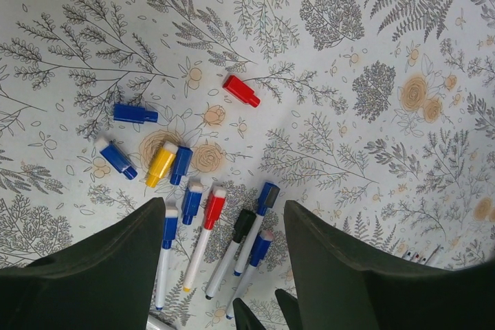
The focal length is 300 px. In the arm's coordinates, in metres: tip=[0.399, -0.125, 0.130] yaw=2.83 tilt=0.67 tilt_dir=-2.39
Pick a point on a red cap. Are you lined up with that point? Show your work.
Red cap: pixel (215, 202)
Going straight down, the gripper lands at: (179, 153)
Offset right in the picture: about 0.031 m
Offset up in the picture: about -0.049 m
Picture right, in the arm's axes = (cos(yaw), sin(yaw)) = (cos(2.83), sin(2.83)) = (-0.952, 0.307)
Picture up, in the arm's axes = (-sin(yaw), cos(yaw)) = (-0.307, -0.952)
Move = offset right * picture right + offset up * picture up = 0.031 * (-0.952, 0.307) + (-0.049) * (-0.307, -0.952) = (-0.014, 0.056) m
New position = tip + move = (0.399, -0.125) + (-0.014, 0.056) = (0.385, -0.069) m
Length of the move = sqrt((-0.014)^2 + 0.056^2) = 0.058 m
Lined up (within 0.02 m)? 0.058 >= 0.02, so no
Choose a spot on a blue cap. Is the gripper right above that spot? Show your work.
Blue cap: pixel (183, 157)
Going straight down, the gripper lands at: (179, 153)
Offset right in the picture: about 0.003 m
Offset up in the picture: about -0.003 m
Picture right, in the arm's axes = (cos(yaw), sin(yaw)) = (cos(2.83), sin(2.83)) = (-0.952, 0.307)
Picture up, in the arm's axes = (-sin(yaw), cos(yaw)) = (-0.307, -0.952)
Move = offset right * picture right + offset up * picture up = 0.003 * (-0.952, 0.307) + (-0.003) * (-0.307, -0.952) = (-0.002, 0.004) m
New position = tip + move = (0.399, -0.125) + (-0.002, 0.004) = (0.397, -0.121) m
Length of the move = sqrt((-0.002)^2 + 0.004^2) = 0.004 m
Lined up (within 0.02 m)? 0.004 < 0.02, so yes
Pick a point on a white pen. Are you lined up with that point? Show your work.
White pen: pixel (268, 196)
Going straight down, the gripper lands at: (179, 153)
Offset right in the picture: about 0.087 m
Offset up in the picture: about -0.051 m
Picture right, in the arm's axes = (cos(yaw), sin(yaw)) = (cos(2.83), sin(2.83)) = (-0.952, 0.307)
Picture up, in the arm's axes = (-sin(yaw), cos(yaw)) = (-0.307, -0.952)
Move = offset right * picture right + offset up * picture up = 0.087 * (-0.952, 0.307) + (-0.051) * (-0.307, -0.952) = (-0.067, 0.075) m
New position = tip + move = (0.399, -0.125) + (-0.067, 0.075) = (0.332, -0.050) m
Length of the move = sqrt((-0.067)^2 + 0.075^2) = 0.101 m
Lined up (within 0.02 m)? 0.101 >= 0.02, so no
